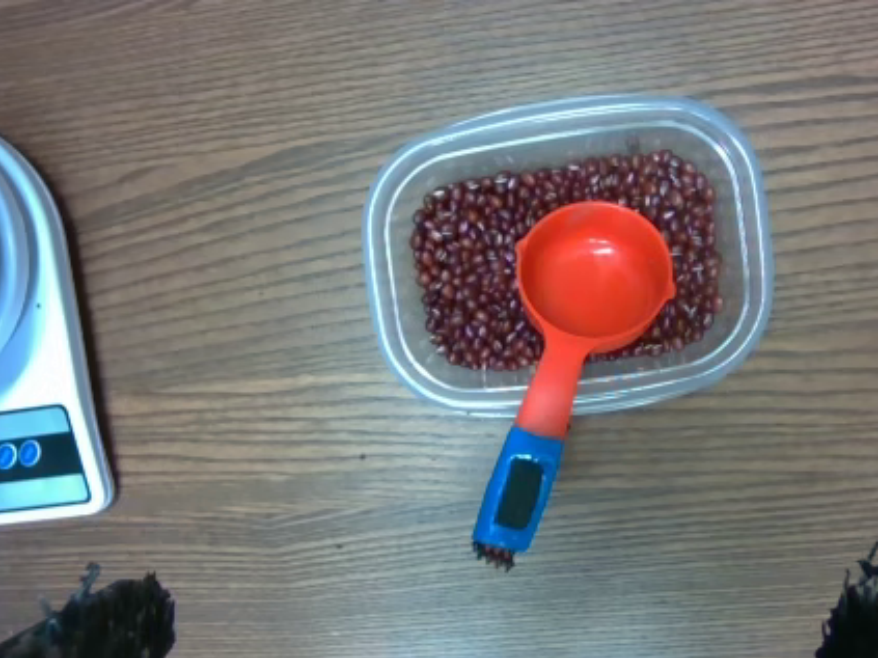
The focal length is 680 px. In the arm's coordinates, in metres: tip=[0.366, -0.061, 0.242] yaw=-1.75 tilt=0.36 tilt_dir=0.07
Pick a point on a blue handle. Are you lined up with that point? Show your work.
Blue handle: at (517, 495)
Where the gripper would land: (546, 427)
Error right in the picture ≈ -0.010 m
Error up in the picture ≈ -0.025 m
Picture right, in the arm's axes = (cos(yaw), sin(yaw)) = (cos(-1.75), sin(-1.75)) = (-0.178, -0.984)
Picture up, in the arm's axes = (-sin(yaw), cos(yaw)) = (0.984, -0.178)
Move = error right × picture right + error up × picture up = -0.010 × (-0.178, -0.984) + (-0.025) × (0.984, -0.178) = (-0.023, 0.014) m
Goal = tip + move = (0.366, -0.061) + (-0.023, 0.014) = (0.343, -0.047) m
Distance to move = √((-0.023)² + 0.014²) = 0.027 m
Lined up (within 0.02 m)? 0.027 ≥ 0.02, so no
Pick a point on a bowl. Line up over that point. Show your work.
Bowl: at (540, 135)
Where the gripper would land: (546, 427)
Error right in the picture ≈ -0.004 m
Error up in the picture ≈ 0.114 m
Picture right, in the arm's axes = (cos(yaw), sin(yaw)) = (cos(-1.75), sin(-1.75)) = (-0.178, -0.984)
Picture up, in the arm's axes = (-sin(yaw), cos(yaw)) = (0.984, -0.178)
Move = error right × picture right + error up × picture up = -0.004 × (-0.178, -0.984) + 0.114 × (0.984, -0.178) = (0.113, -0.016) m
Goal = tip + move = (0.366, -0.061) + (0.113, -0.016) = (0.479, -0.077) m
Distance to move = √(0.113² + (-0.016)²) = 0.114 m
Lined up before moving (within 0.02 m)? 0.114 ≥ 0.02, so no
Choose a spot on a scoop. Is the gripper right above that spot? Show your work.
Scoop: at (596, 260)
Where the gripper would land: (546, 427)
Error right in the picture ≈ 0.019 m
Error up in the picture ≈ 0.067 m
Picture right, in the arm's axes = (cos(yaw), sin(yaw)) = (cos(-1.75), sin(-1.75)) = (-0.178, -0.984)
Picture up, in the arm's axes = (-sin(yaw), cos(yaw)) = (0.984, -0.178)
Move = error right × picture right + error up × picture up = 0.019 × (-0.178, -0.984) + 0.067 × (0.984, -0.178) = (0.063, -0.031) m
Goal = tip + move = (0.366, -0.061) + (0.063, -0.031) = (0.429, -0.092) m
Distance to move = √(0.063² + (-0.031)²) = 0.070 m
Lined up (within 0.02 m)? 0.070 ≥ 0.02, so no
